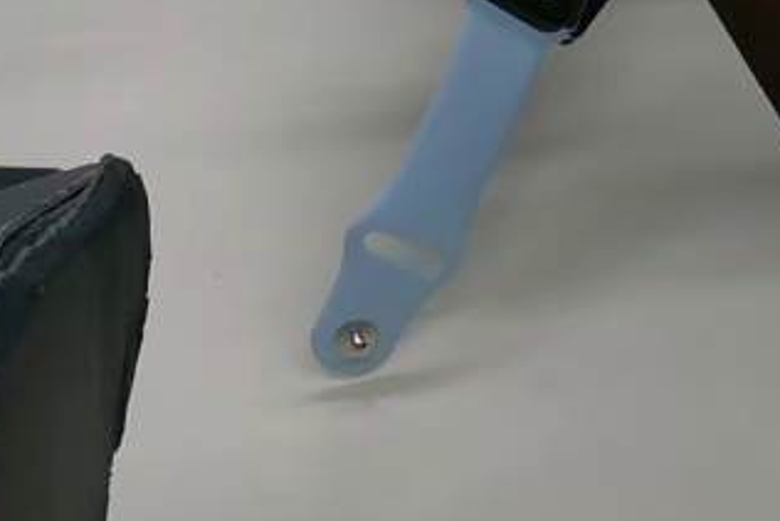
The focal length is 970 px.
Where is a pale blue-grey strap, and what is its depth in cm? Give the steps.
Location: (408, 243)
Edges: (343, 373), (511, 18)
Span in the image = sqrt((511 - 343)^2 + (373 - 18)^2) = 393 px
True span: about 8.7 cm
Depth = focal length * true span / span in the image = 970 * 8.7 / 393 = 21.5 cm
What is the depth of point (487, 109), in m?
0.210
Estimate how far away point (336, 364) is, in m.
0.218
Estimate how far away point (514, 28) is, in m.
0.209
